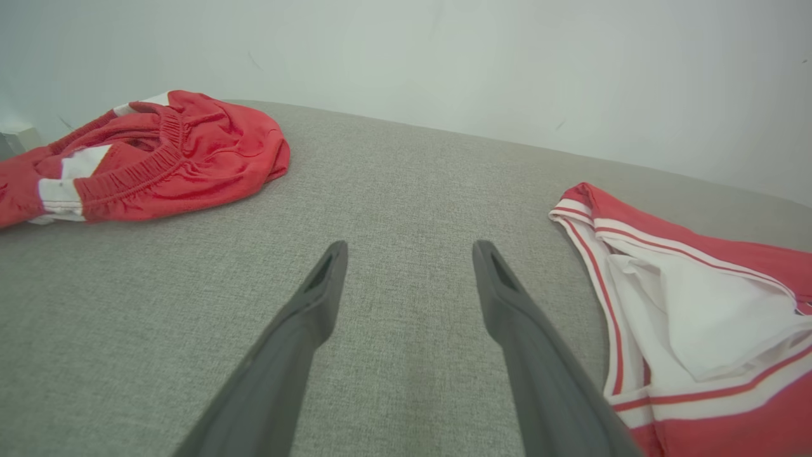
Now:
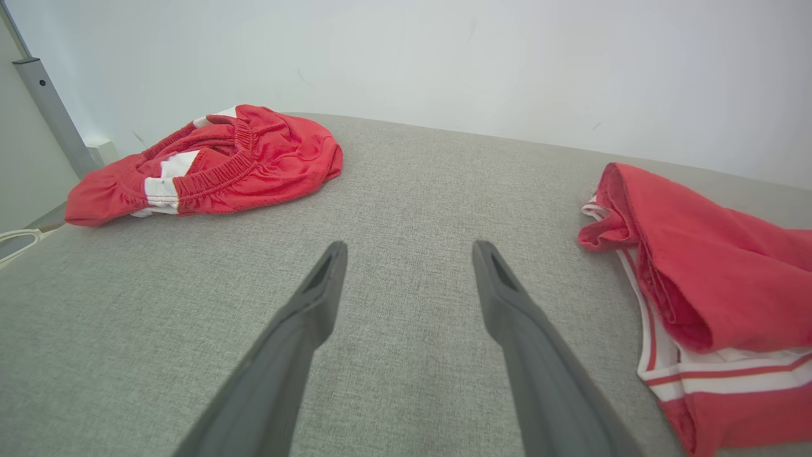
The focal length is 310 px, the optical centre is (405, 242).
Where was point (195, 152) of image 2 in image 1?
[107, 147]
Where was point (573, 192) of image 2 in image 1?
[538, 196]
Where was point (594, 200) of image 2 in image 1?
[560, 205]
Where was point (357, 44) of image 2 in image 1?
[313, 27]
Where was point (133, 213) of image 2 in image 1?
[31, 220]
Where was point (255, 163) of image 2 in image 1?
[183, 160]
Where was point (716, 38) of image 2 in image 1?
[675, 41]
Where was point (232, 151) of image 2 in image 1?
[156, 145]
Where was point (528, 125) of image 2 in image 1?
[492, 122]
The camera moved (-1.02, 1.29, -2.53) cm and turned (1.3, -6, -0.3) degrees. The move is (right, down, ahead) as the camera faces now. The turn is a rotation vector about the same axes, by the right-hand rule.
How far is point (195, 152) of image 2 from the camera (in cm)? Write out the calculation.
Same point in image 1: (107, 147)
Lens distortion: too large to triangulate
Estimated depth ≈ 25.6 cm
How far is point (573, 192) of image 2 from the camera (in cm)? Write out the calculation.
Same point in image 1: (538, 196)
Lens distortion: small
Without the rotation = (538, 196) rotated by (-1.3, 6, 0.3) degrees = (578, 202)
Shift in y = 202 - 192 = 10 px
Pixels from centre = 202 - 242 = -40 px
Depth = (focal length × move down - pixels from centre × move ahead) / shift = (310 × 1.29 - (-40) × (-2.53)) / 10 = (399.9 - 101.2) / 10 = 298.7 / 10 = 29.9 cm
